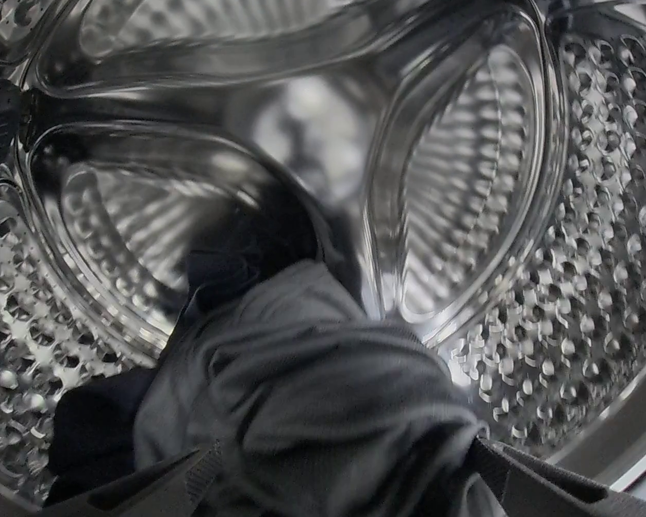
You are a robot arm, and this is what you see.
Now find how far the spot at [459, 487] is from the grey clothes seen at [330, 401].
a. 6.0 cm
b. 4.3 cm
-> a
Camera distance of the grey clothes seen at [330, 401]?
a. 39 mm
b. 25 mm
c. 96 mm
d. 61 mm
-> c
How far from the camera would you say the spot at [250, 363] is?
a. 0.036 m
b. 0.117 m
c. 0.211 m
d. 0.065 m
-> b
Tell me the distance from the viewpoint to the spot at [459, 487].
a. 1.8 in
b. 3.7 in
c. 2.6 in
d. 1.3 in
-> c
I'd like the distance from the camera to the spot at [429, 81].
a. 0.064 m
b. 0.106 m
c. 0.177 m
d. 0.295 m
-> c
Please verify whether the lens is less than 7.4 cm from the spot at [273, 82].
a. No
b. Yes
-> a
